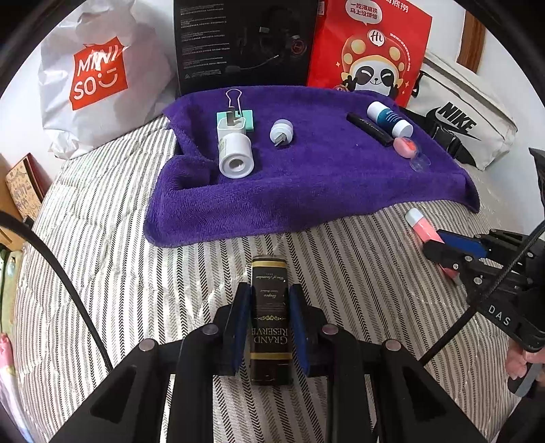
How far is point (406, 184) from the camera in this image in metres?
0.15

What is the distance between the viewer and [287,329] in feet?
0.36

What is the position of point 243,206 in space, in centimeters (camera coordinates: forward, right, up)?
(13.0, -1.6, 1.9)

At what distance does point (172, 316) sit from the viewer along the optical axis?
0.11m

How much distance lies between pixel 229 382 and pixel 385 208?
7.36 inches

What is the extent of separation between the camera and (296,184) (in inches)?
5.09

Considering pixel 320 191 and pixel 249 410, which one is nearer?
pixel 249 410

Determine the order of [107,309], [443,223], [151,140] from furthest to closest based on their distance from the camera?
1. [151,140]
2. [443,223]
3. [107,309]

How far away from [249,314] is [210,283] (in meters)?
0.04

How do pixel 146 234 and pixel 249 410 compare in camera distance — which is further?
pixel 146 234

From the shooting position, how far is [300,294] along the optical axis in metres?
0.11

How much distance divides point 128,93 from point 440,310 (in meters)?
0.41

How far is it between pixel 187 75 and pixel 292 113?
173 millimetres

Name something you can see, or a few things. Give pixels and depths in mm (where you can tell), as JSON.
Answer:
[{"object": "purple towel", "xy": [306, 191], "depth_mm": 133}, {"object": "clear cap", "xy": [419, 163]}, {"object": "striped bedcover", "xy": [102, 272], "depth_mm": 124}, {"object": "black-and-gold box", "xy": [271, 320], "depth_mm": 110}]

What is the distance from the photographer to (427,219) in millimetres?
171

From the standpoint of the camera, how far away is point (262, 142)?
20.7cm

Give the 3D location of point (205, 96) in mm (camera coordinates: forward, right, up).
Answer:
(223, -84, 186)

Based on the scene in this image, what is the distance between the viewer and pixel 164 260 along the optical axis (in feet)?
0.44
